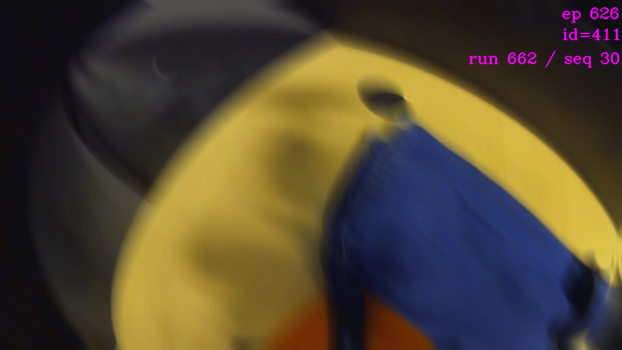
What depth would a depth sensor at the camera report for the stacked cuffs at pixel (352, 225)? ~6.3 in
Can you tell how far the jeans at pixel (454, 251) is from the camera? ~5.6 in
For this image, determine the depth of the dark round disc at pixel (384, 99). ~9.4 in
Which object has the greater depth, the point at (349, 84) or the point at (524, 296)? the point at (349, 84)
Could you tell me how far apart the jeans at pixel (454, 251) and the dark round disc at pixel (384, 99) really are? ~8.0 in
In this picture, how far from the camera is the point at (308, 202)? ~6.9 in
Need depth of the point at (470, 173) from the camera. ~6.9 in
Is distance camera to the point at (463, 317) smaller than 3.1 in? nope
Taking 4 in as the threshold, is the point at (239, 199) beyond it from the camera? yep
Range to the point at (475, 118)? ~9.0 in
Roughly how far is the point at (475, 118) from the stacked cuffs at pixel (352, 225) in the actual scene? ~9.6 in
